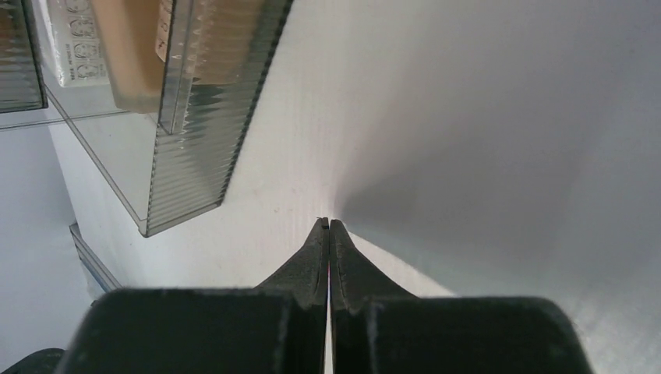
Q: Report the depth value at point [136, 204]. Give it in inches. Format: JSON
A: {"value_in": 7.9}
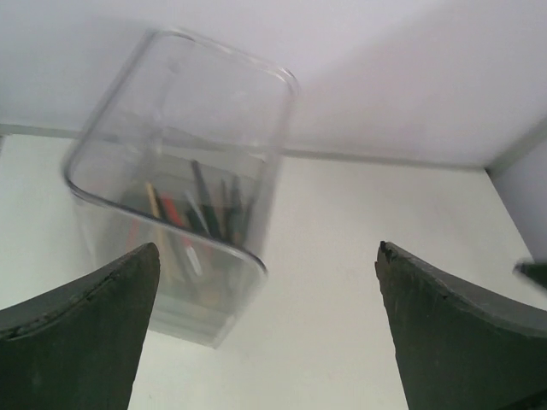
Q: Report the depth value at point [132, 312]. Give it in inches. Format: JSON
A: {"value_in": 4.7}
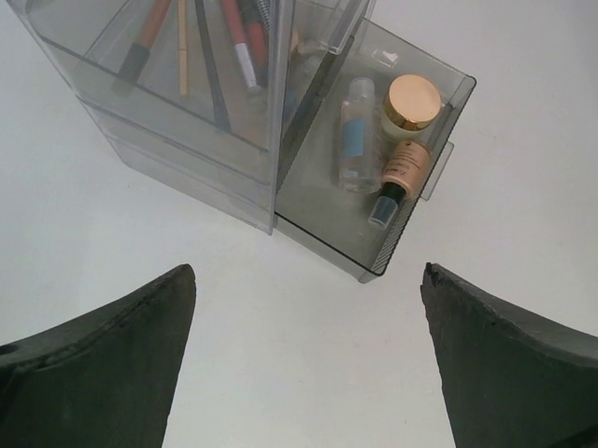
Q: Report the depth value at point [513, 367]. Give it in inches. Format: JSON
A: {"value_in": 3.2}
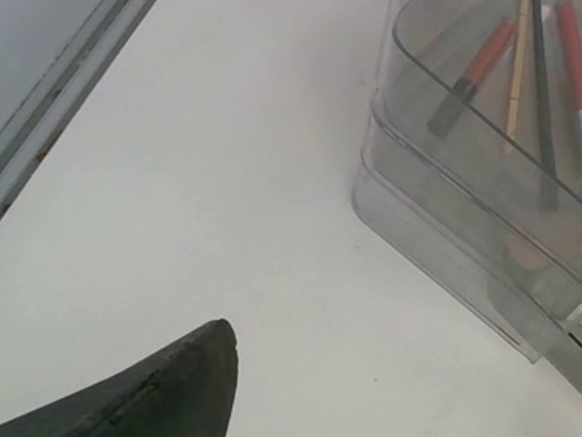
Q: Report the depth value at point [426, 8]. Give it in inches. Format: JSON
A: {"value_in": 12.7}
